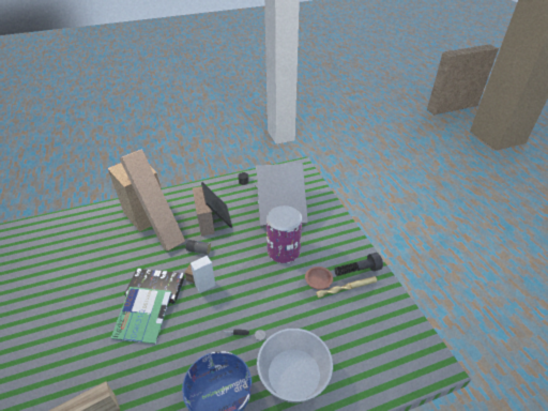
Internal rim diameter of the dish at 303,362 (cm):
11.8cm
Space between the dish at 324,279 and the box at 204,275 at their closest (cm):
18.6cm
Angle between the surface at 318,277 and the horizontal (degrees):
2°
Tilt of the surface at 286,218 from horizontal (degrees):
0°
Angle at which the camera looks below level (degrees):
42°
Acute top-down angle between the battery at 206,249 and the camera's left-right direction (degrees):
13°
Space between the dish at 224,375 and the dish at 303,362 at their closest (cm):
1.3cm
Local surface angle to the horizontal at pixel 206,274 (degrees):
90°
